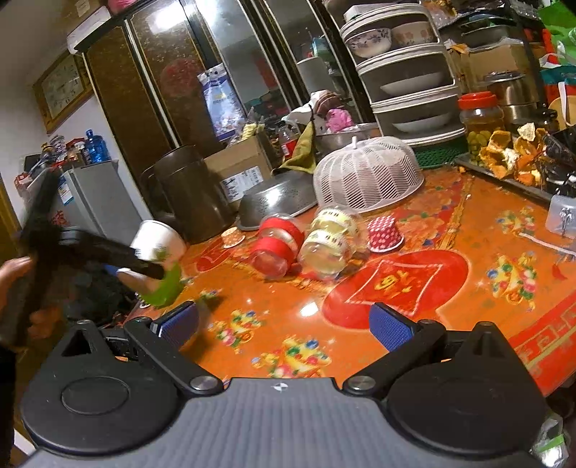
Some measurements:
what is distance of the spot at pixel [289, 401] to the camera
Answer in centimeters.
It's roughly 5.1 centimeters from the lens.
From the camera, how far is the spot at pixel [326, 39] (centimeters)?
It's 100.7 centimeters away.
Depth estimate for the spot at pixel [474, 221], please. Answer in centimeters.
Looks like 28.6 centimeters.
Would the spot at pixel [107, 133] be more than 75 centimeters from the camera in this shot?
Yes.
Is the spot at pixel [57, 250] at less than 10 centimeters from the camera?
No.
